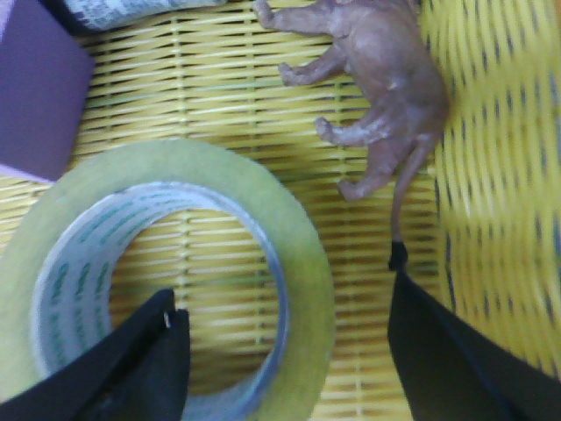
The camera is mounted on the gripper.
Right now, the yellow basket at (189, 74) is 13.0 centimetres from the gripper tips.
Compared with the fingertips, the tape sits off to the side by 7.3 centimetres to the left.
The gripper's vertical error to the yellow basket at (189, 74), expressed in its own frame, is 5.5 centimetres up.
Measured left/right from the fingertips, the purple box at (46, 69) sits 9.3 centimetres to the left.
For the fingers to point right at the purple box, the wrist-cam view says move up.
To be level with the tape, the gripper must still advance 3.0 centimetres.
